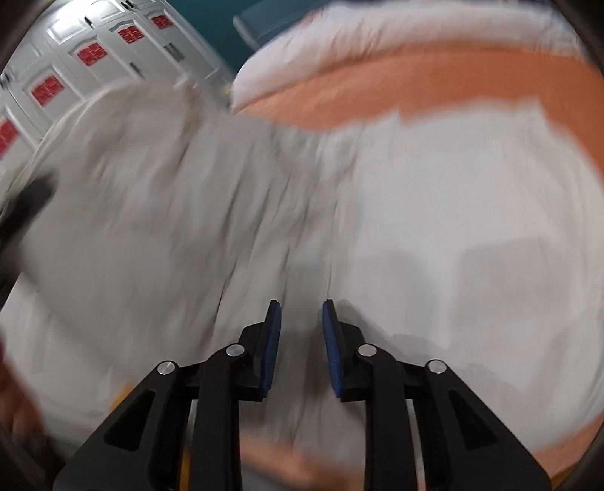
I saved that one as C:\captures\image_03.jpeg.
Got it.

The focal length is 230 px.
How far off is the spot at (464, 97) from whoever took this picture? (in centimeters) 25.4 centimeters
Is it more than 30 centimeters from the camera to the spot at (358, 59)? yep
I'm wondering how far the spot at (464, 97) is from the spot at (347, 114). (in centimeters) 23.0 centimeters
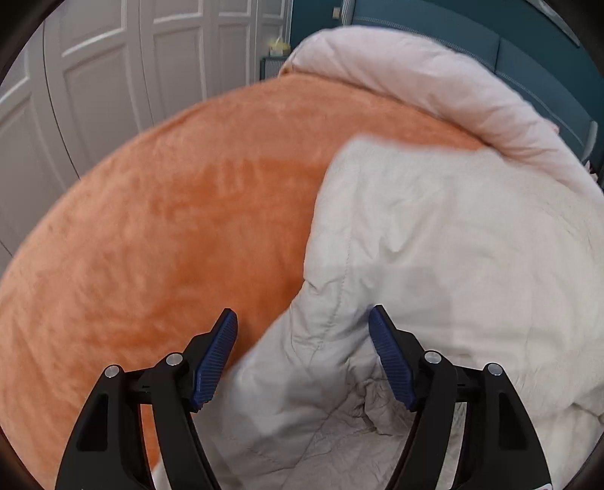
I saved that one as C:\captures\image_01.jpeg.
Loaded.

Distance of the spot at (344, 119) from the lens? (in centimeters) 33.1 centimeters
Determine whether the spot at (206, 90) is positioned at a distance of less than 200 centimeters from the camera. yep
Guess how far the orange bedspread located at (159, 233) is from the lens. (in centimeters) 14.6 centimeters
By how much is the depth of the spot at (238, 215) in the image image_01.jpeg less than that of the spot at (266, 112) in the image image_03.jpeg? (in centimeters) 50.5 centimeters
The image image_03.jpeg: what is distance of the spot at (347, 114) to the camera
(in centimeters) 39.0 centimeters
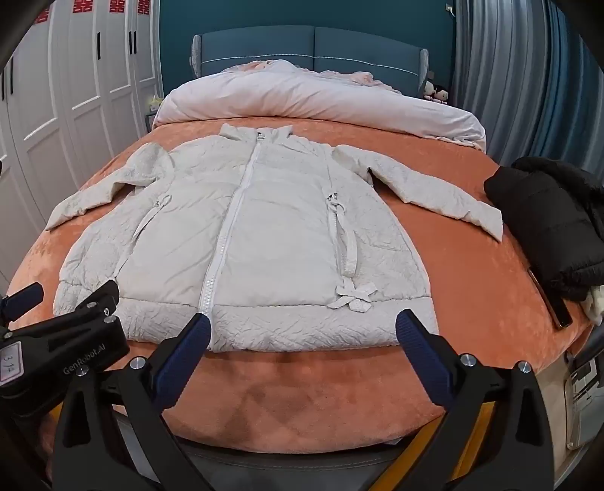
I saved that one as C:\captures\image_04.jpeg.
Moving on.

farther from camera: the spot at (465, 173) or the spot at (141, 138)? the spot at (141, 138)
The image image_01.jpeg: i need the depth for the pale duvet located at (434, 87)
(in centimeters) 45.9 centimeters
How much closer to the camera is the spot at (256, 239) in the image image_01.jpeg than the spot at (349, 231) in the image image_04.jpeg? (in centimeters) 16.2 centimeters
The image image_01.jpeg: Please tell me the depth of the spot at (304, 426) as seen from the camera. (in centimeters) 9.1 centimeters
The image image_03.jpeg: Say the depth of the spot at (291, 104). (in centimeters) 59.5 centimeters
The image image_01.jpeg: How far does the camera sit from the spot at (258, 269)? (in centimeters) 14.0 centimeters
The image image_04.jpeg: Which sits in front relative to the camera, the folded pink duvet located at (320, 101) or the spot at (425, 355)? the spot at (425, 355)
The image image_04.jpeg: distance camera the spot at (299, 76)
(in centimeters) 82.7 centimeters
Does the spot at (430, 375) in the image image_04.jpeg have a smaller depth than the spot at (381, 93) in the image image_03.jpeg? yep
